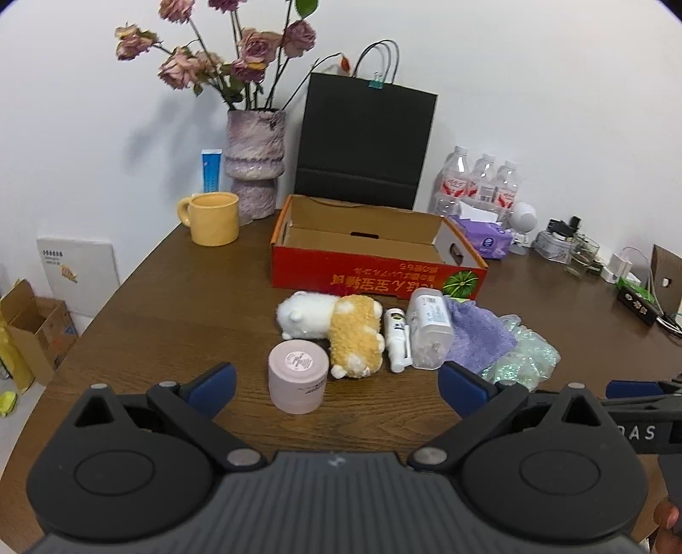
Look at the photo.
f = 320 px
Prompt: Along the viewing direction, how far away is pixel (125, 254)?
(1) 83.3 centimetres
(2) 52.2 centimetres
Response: (1)

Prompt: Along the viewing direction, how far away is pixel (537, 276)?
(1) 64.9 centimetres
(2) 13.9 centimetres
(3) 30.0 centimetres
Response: (1)

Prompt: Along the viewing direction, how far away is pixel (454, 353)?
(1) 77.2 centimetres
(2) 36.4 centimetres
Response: (2)

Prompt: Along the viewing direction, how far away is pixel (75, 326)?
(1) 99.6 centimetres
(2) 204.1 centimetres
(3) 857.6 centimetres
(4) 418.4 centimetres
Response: (1)

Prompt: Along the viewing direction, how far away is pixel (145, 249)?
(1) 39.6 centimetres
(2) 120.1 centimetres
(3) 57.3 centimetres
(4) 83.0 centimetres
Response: (4)

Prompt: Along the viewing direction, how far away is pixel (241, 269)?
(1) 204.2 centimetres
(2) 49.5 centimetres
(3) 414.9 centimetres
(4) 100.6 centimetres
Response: (2)

